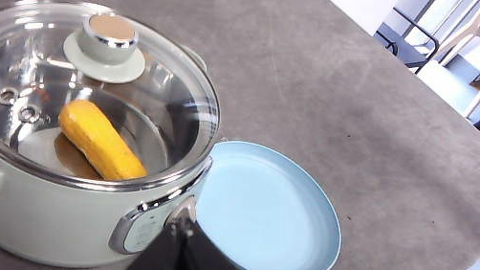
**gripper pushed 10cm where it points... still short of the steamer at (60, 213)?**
Yes.

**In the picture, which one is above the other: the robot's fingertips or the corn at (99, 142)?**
The corn at (99, 142).

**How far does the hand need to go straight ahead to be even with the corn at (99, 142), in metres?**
0.264m.

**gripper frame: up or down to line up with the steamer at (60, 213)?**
Down.

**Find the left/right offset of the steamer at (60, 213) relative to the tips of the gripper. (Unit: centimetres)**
9.0cm left.

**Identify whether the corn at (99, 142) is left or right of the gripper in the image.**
Left.

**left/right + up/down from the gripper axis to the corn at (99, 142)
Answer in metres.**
0.076m left and 0.067m down.

